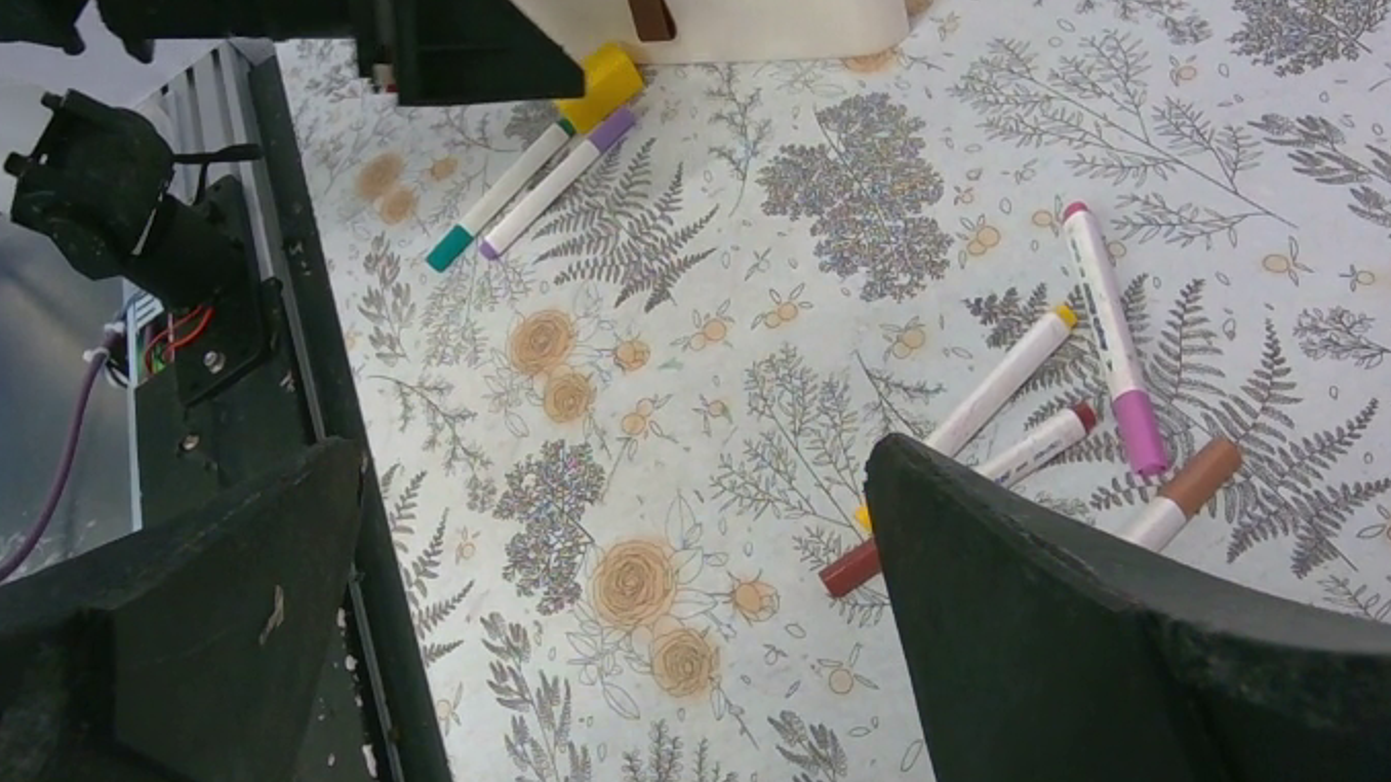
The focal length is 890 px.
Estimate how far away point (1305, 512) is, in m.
0.302
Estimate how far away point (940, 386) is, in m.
0.377
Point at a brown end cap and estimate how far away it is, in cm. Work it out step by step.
Pixel: (1215, 462)
Edge pixels: (1177, 504), (1233, 444)
Apparent size = √((1233 − 1177)² + (504 − 444)²) = 82 px
Actual size ≈ 3.0 cm
Distance = focal length × actual size / apparent size = 890 × 3.0 / 82 = 32.6 cm
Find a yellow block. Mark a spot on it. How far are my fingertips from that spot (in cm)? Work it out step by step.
Where the fingertips would meet: pixel (612, 454), depth ≈ 14.9 cm
Yellow block: pixel (612, 72), depth ≈ 53.1 cm
Forward = object depth − fingertip depth = 53.1 − 14.9 = 38.2 cm
Right of the fingertips ≈ -0.2 cm
Down from the fingertips ≈ -18.1 cm
Straight-line distance = √(forward² + right² + down²) = √(38.2² + (-0.2)² + (-18.1)²) = 42.3 cm
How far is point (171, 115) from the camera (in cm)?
78.6
